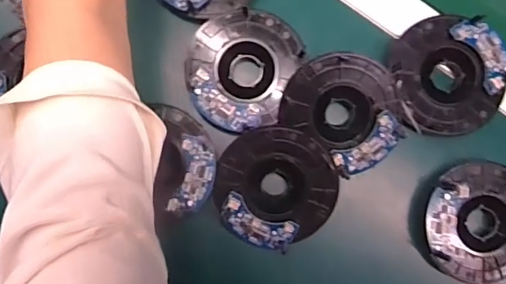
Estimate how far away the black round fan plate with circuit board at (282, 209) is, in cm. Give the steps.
Opposite edges: (283, 127), (283, 253)
True span ≈ 10.6 cm
Apparent span = 253 − 127 = 126 px
Focal length ≈ 460 px
Distance from the camera = focal length × true span ÷ apparent span = 460 × 10.6 ÷ 126 = 38.7 cm
